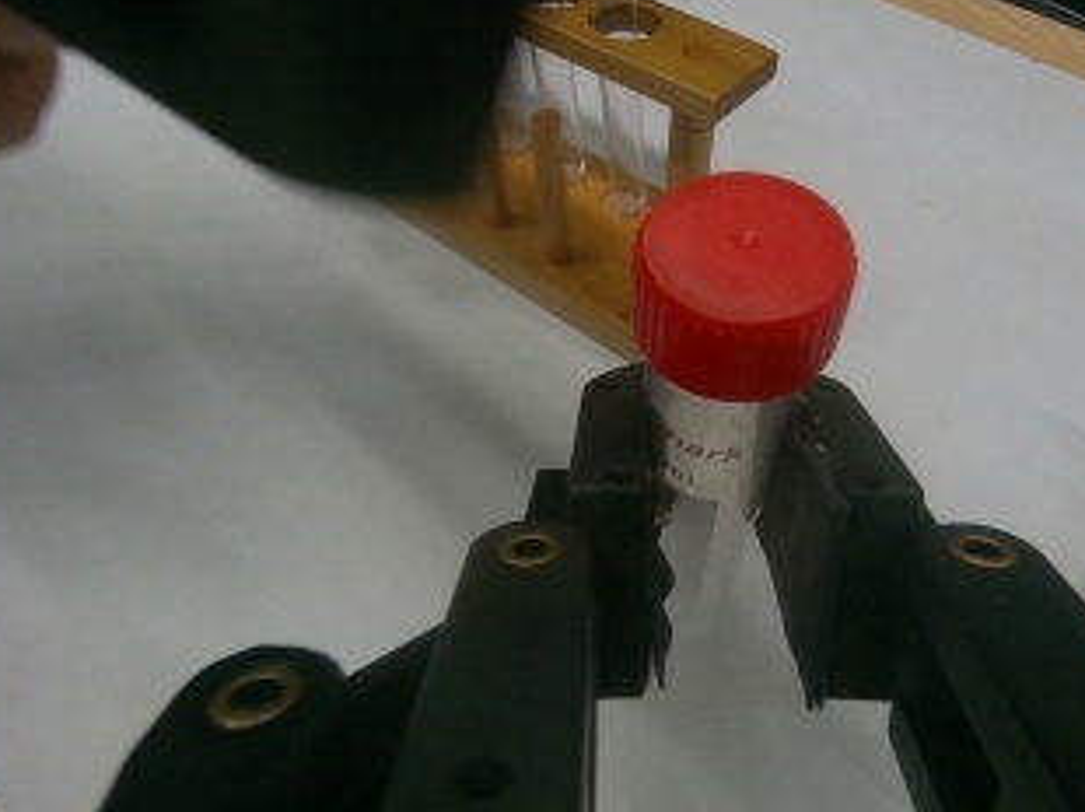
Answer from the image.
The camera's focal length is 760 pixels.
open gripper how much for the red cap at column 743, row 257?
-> 1.8 centimetres
